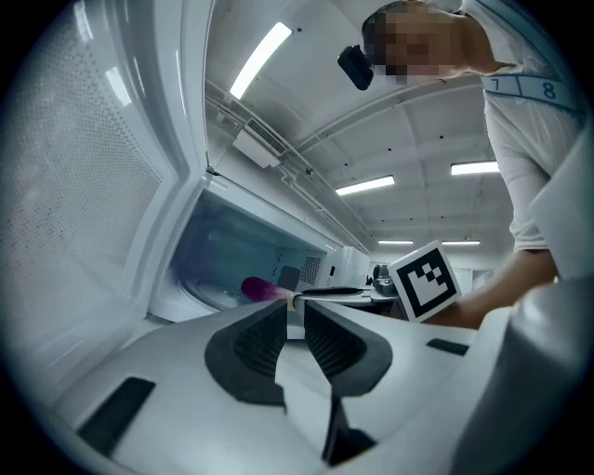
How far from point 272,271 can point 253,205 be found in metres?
0.328

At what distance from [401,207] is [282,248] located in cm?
476.1

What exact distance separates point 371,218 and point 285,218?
5577 millimetres

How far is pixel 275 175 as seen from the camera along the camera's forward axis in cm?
326.9

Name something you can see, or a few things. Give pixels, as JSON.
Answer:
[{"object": "eggplant", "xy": [258, 289]}]

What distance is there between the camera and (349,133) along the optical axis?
2253mm

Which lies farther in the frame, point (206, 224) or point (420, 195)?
point (420, 195)

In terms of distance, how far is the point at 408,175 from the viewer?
8.570 feet

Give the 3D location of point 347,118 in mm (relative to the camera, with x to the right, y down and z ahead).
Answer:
(861, -2037, 1880)

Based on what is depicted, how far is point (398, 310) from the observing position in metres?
0.111

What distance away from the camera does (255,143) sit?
7.254 ft

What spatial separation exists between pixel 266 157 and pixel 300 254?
2.742 metres

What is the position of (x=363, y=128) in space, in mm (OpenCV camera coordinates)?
(1247, -2022, 2058)

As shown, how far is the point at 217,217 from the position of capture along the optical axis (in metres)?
0.396

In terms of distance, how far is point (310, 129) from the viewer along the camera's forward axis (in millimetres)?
2197

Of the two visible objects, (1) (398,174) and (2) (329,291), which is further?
(1) (398,174)

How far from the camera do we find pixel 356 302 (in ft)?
0.476

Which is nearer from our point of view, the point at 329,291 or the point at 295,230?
the point at 329,291
